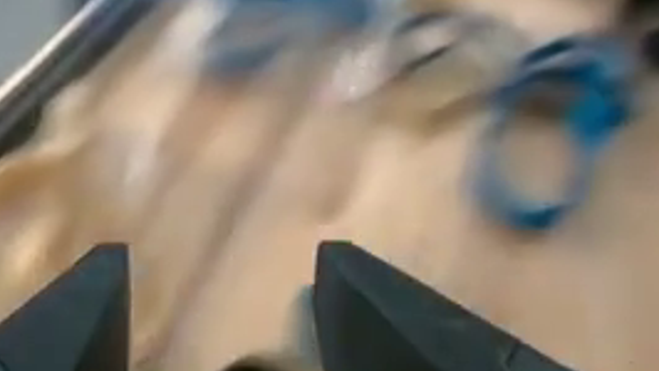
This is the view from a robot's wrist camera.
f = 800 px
Determine the distance from the spot at (87,369) to the spot at (117,290). Measure in mm.
17
what is distance of the spot at (117,290) to the camera
Measure in mm.
86
What is the Euclidean distance between the spot at (439,352) and the spot at (48,275) in mm?
301
between the spot at (87,369) and the spot at (48,275) which is further from camera
spot at (48,275)
Less than 1000 mm from the camera: is that where the spot at (239,60) is?
yes
Can you tell how far the spot at (558,13) is from the camera in mm?
602
distance the spot at (558,13) and the spot at (410,258)
Measure in mm.
273
Distance of the spot at (439,352) from the lens in mm?
77
